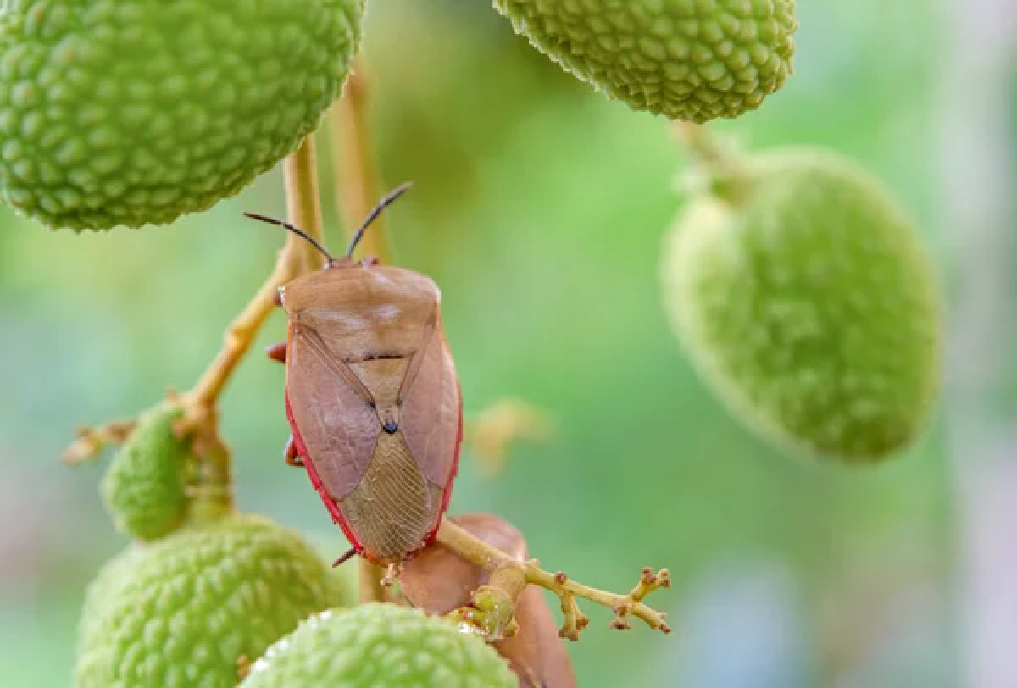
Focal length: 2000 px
* **the green lychee fruit at pixel (809, 305) depth estimate:** 18.7 cm.
* **camera proximity the surface at (429, 168) vs the insect at pixel (372, 399):** The insect at pixel (372, 399).
* **range the insect at pixel (372, 399) to the green lychee fruit at pixel (809, 305):** 6.1 cm.
* **distance from camera to the surface at (226, 39):** 12.4 cm.
* **d(the surface at (790, 173), the surface at (429, 168)):** 6.0 cm.
* **depth of the surface at (790, 173):** 19.3 cm.
* **the surface at (438, 563) observed depth:** 14.2 cm.
